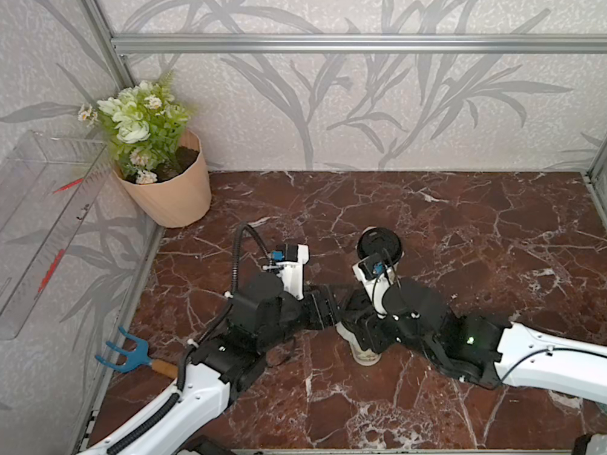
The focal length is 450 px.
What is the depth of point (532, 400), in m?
0.852
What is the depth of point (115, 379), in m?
0.880
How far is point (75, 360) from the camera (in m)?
0.876
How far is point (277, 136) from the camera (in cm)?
118.2
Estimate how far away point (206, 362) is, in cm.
58.4
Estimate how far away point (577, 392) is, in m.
0.494
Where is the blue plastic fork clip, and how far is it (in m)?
(138, 357), 0.902 m
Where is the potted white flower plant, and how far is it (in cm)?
(162, 161), 105.7 cm
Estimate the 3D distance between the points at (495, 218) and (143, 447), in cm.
90.6
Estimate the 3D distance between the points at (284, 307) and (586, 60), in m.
0.873
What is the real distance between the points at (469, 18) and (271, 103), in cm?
50.1
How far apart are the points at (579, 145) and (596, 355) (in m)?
0.861
